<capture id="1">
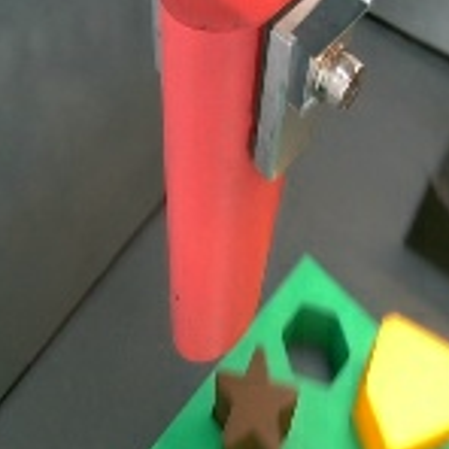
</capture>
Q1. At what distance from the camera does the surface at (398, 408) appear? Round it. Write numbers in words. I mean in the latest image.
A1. Thirty centimetres

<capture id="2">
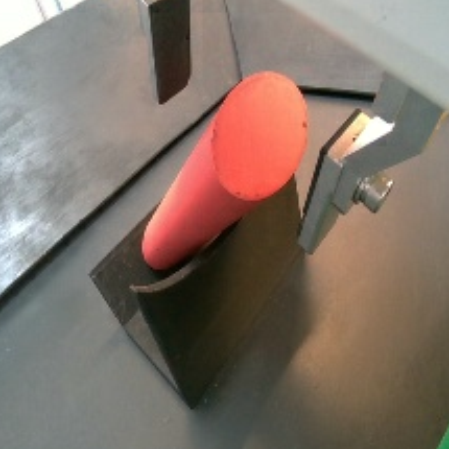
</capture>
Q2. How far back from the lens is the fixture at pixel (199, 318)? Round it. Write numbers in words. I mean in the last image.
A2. Eighteen centimetres

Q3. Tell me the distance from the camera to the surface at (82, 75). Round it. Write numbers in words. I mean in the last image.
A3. Forty centimetres

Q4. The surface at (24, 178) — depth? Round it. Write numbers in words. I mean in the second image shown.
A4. Thirty-five centimetres

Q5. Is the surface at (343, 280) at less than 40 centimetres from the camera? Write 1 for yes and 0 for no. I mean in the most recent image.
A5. 1

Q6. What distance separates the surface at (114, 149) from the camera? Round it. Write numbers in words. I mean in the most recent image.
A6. Thirty-nine centimetres

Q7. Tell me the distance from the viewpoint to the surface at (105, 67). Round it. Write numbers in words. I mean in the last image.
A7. Forty-two centimetres

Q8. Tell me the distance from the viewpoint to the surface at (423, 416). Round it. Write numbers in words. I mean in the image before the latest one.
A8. Thirty centimetres

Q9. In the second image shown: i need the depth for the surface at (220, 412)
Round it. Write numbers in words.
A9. Nineteen centimetres

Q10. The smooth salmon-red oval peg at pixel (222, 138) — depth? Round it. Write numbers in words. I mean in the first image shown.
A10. Fifteen centimetres

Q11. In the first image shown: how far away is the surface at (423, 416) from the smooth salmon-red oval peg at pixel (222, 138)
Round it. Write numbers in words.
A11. Twenty-three centimetres

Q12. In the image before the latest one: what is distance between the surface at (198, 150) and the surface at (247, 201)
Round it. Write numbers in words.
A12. Three centimetres

